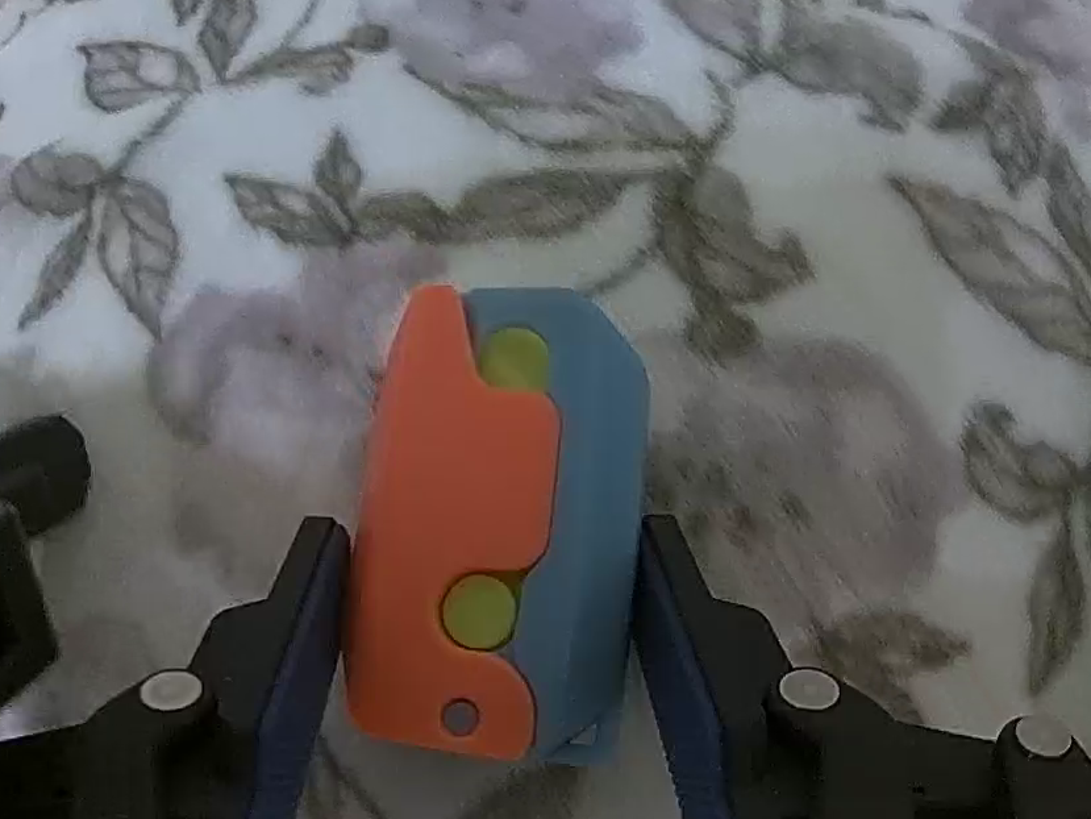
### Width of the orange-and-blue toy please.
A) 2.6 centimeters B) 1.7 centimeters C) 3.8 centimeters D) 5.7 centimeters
C

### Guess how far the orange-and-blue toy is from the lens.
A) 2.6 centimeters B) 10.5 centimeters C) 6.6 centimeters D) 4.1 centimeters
B

